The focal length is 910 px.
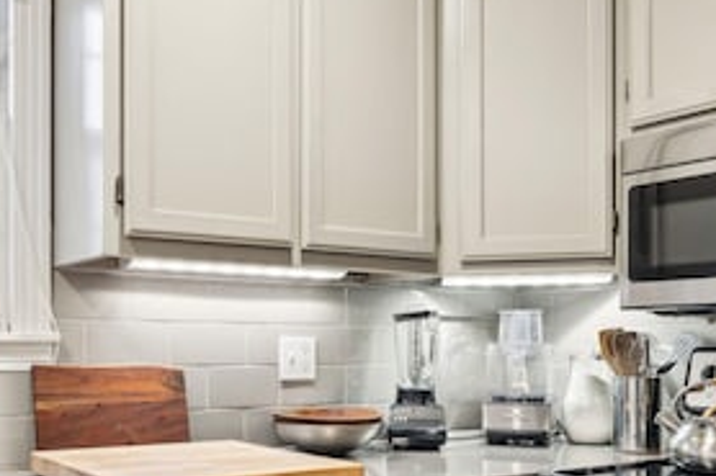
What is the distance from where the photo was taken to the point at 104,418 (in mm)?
1980

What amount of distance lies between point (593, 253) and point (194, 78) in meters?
1.06

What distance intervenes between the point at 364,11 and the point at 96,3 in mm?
673

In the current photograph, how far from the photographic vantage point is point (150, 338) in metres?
2.15

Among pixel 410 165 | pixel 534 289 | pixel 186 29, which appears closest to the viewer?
pixel 186 29

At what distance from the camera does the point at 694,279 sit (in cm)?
211

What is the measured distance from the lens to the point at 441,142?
2425 mm

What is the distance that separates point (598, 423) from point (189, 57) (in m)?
1.44

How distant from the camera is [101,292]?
2.10 meters

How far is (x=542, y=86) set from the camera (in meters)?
2.40

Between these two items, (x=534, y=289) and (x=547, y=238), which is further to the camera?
(x=534, y=289)

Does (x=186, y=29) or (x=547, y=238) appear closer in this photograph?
(x=186, y=29)

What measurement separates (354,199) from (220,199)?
14.7 inches

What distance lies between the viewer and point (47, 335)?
1972 millimetres

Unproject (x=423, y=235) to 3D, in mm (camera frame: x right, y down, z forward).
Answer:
(159, -1, 2362)

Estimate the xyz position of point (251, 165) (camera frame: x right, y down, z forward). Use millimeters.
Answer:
(-241, -157, 2047)

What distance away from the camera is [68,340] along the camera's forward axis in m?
2.03

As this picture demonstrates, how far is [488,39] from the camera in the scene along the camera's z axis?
2.44 metres

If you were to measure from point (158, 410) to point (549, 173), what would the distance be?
113 cm

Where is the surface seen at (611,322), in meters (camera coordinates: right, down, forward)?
(0.69, 0.24, 2.63)

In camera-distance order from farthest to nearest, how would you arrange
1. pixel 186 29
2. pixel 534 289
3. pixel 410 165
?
pixel 534 289, pixel 410 165, pixel 186 29

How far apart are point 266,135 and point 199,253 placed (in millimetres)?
316

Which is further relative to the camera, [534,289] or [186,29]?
[534,289]
